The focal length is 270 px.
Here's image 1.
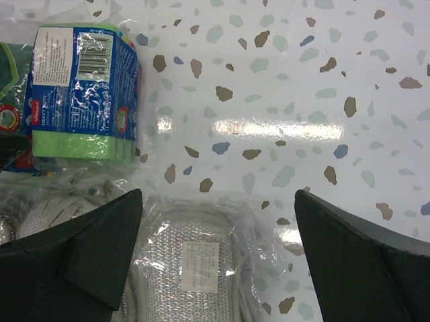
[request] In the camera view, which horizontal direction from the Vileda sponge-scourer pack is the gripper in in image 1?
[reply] right
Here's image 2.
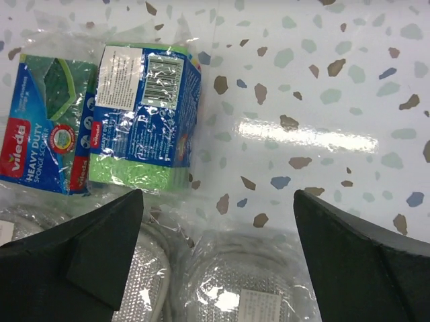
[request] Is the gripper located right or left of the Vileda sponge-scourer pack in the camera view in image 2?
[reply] right
